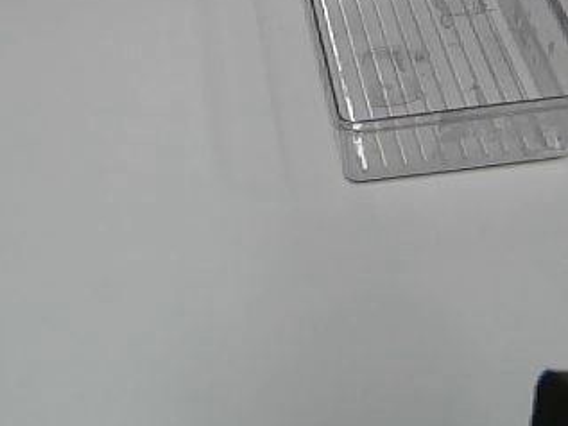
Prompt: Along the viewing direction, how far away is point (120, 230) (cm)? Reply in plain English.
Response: Looking through the camera, point (120, 230) is about 46.3 cm away.

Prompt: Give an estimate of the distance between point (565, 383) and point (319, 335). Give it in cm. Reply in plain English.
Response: The straight-line distance between point (565, 383) and point (319, 335) is 30.7 cm.

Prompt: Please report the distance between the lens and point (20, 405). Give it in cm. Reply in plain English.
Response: The z-distance from the camera to point (20, 405) is 39.8 cm.

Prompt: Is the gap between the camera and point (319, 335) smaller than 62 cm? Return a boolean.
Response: true

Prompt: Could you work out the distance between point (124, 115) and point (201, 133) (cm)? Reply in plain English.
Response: The direct distance between point (124, 115) and point (201, 133) works out to 5.0 cm.

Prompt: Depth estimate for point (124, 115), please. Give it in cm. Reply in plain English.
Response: Point (124, 115) sits 51.9 cm from the camera.

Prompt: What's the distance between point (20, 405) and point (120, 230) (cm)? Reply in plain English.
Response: Measured point to point, point (20, 405) and point (120, 230) are 10.7 cm apart.

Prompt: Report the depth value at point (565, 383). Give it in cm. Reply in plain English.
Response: The distance between the lens and point (565, 383) is 11.3 cm.

